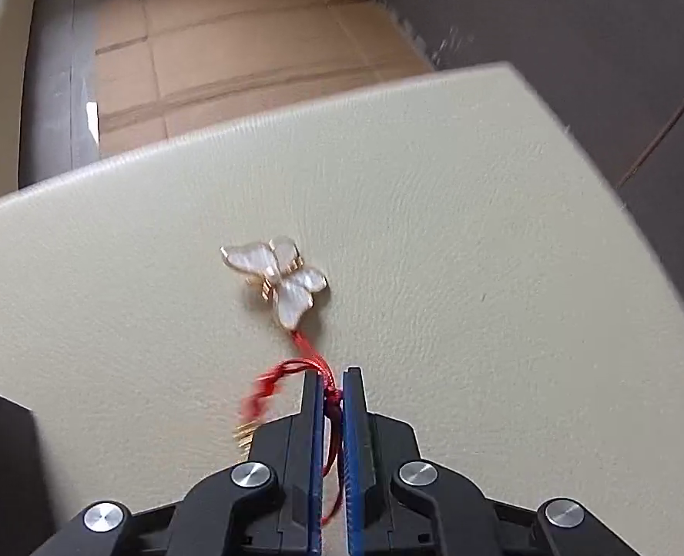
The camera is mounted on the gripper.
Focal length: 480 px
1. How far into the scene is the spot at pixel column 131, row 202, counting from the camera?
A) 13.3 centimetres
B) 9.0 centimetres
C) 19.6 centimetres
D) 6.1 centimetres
C
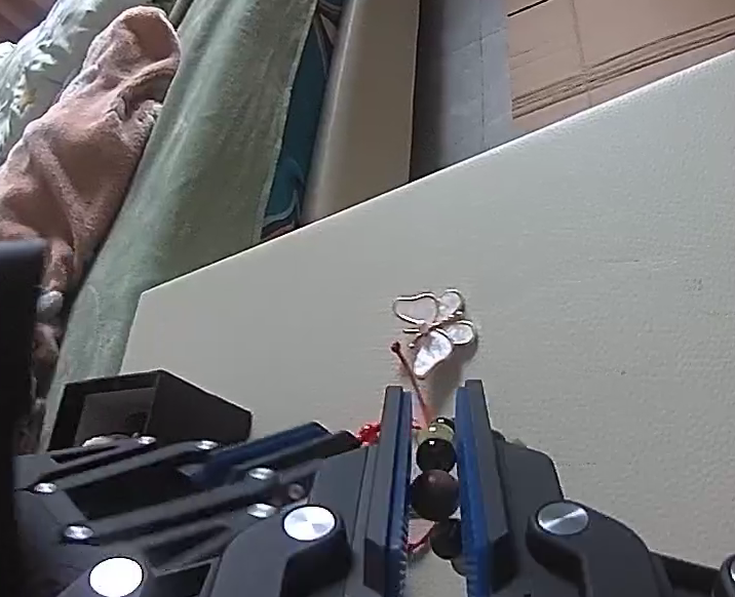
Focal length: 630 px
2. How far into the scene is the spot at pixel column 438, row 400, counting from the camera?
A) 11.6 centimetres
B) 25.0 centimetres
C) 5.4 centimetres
B
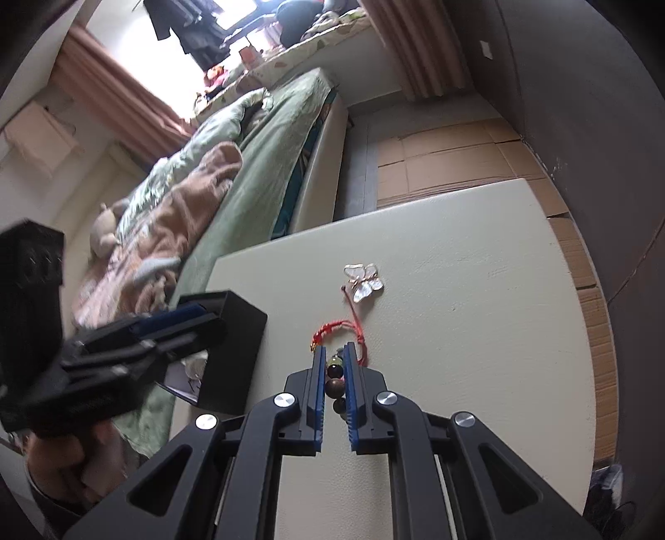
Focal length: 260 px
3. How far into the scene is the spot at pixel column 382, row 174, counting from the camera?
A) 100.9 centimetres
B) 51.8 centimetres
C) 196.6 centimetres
A
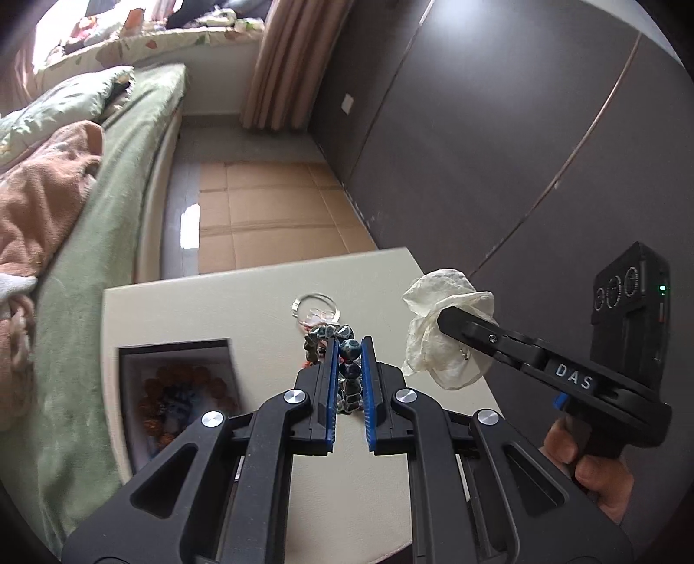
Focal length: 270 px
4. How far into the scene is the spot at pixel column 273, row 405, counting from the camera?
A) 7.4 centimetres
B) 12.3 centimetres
A
